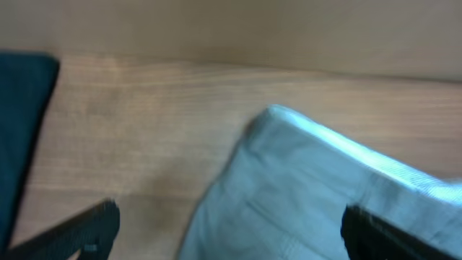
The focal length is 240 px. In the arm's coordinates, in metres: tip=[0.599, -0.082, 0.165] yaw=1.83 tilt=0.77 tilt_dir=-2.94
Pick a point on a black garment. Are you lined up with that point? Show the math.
Black garment: at (27, 69)
Where the gripper would land if lowered vertically: (221, 208)
Offset right in the image ≈ -0.227 m
Offset up in the image ≈ 0.149 m
Image right, in the arm's axes = (cos(yaw), sin(yaw)) = (cos(1.83), sin(1.83)) = (-0.256, 0.967)
Image up, in the arm's axes = (-sin(yaw), cos(yaw)) = (-0.967, -0.256)
Move = offset right × image right + offset up × image up = -0.227 × (-0.256, 0.967) + 0.149 × (-0.967, -0.256) = (-0.086, -0.258) m
New position = tip + move = (0.599, -0.082) + (-0.086, -0.258) = (0.513, -0.340) m
Length of the move = √((-0.086)² + (-0.258)²) = 0.272 m
Lined up (within 0.02 m)? 0.272 ≥ 0.02, so no
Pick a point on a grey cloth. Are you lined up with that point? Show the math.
Grey cloth: at (300, 172)
Where the gripper would land if lowered vertically: (221, 208)
Offset right in the image ≈ 0.088 m
Offset up in the image ≈ 0.040 m
Image right, in the arm's axes = (cos(yaw), sin(yaw)) = (cos(1.83), sin(1.83)) = (-0.256, 0.967)
Image up, in the arm's axes = (-sin(yaw), cos(yaw)) = (-0.967, -0.256)
Move = offset right × image right + offset up × image up = 0.088 × (-0.256, 0.967) + 0.040 × (-0.967, -0.256) = (-0.061, 0.075) m
New position = tip + move = (0.599, -0.082) + (-0.061, 0.075) = (0.538, -0.007) m
Length of the move = √((-0.061)² + 0.075²) = 0.097 m
Lined up (within 0.02 m)? 0.097 ≥ 0.02, so no
